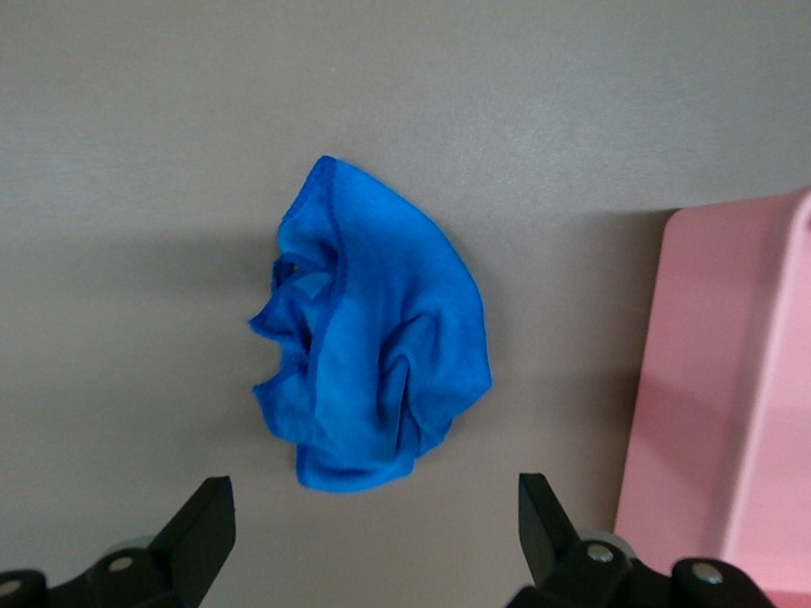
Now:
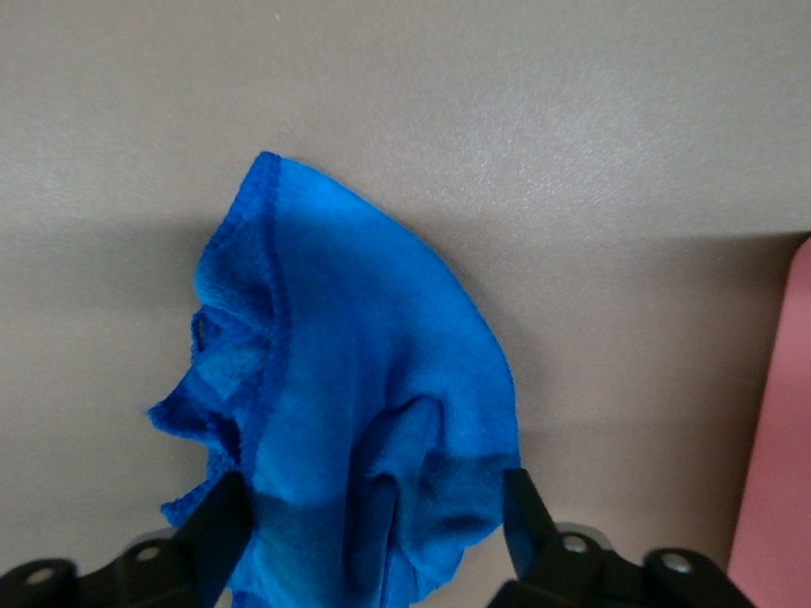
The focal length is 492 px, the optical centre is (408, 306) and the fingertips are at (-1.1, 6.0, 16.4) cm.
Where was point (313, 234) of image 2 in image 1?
[355, 209]
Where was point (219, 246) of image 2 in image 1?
[293, 216]
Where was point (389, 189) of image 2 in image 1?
[403, 180]
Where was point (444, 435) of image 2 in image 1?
[438, 338]
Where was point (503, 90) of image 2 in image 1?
[477, 116]
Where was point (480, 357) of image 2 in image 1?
[461, 286]
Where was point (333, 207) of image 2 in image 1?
[368, 191]
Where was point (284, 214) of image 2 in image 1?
[337, 195]
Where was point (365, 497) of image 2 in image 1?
[388, 370]
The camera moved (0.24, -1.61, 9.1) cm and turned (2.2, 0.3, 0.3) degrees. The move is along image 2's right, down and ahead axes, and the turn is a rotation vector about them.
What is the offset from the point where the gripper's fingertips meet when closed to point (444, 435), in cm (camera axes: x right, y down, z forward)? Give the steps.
Match in image 1: (438, 338)
Lens distortion: small
Without the rotation = (438, 338) rotated by (-2.2, -0.3, -0.3) degrees = (436, 357)
Disparity in y = 357 - 435 = -78 px
Pixels from centre = 357 - 306 = 51 px
Depth = (focal length · move down - pixels from centre · move ahead) / disparity = (492 · (-1.61) - 51 · 9.1) / (-78) = (-792.12 - 464.1) / (-78) = -1256.22 / (-78) = 16.1 cm
Right of the camera = (x - centre x) · depth / focal length = (444 - 408) · 16.1 / 492 = 1.2 cm
Down from the camera = (y - centre y) · depth / focal length = (435 - 306) · 16.1 / 492 = 4.2 cm
Offset = (right, down, depth) - fingertips = (1.2, 4.2, 16.1) - (-1.1, 6.0, 16.4) = (2.3, -1.8, -0.3) cm
Between the fingers? maybe
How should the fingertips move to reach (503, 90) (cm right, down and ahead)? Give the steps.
Match in image 1: (477, 116)
Lens distortion: small
Without the rotation = (477, 116) rotated by (-2.2, -0.3, -0.3) degrees = (473, 137)
Disparity in y = 137 - 90 = 47 px
Pixels from centre = 137 - 306 = -169 px
Depth = (focal length · move down - pixels from centre · move ahead) / disparity = (492 · (-1.61) - (-169) · 9.1) / 47 = (-792.12 - (-1537.9)) / 47 = 745.78 / 47 = 15.9 cm
Right of the camera = (x - centre x) · depth / focal length = (503 - 408) · 15.9 / 492 = 3.1 cm
Down from the camera = (y - centre y) · depth / focal length = (90 - 306) · 15.9 / 492 = -7.0 cm
Offset = (right, down, depth) - fingertips = (3.1, -7.0, 15.9) - (-1.1, 6.0, 16.4) = (4.2, -13.0, -0.5) cm
Between the fingers? no
